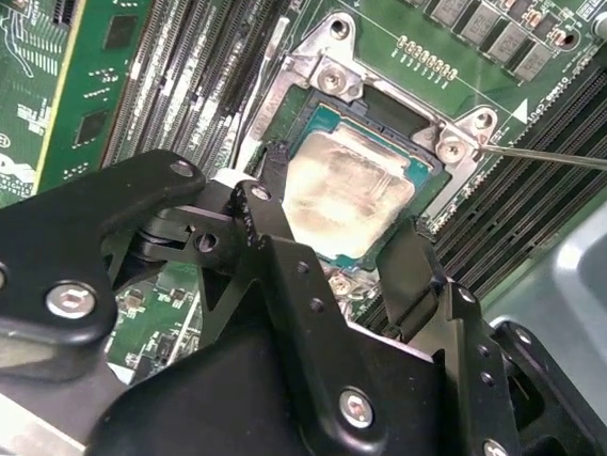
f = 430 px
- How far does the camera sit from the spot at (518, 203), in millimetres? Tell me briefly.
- The spot at (518, 203) lies at roughly 155mm from the camera.
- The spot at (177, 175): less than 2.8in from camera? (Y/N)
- N
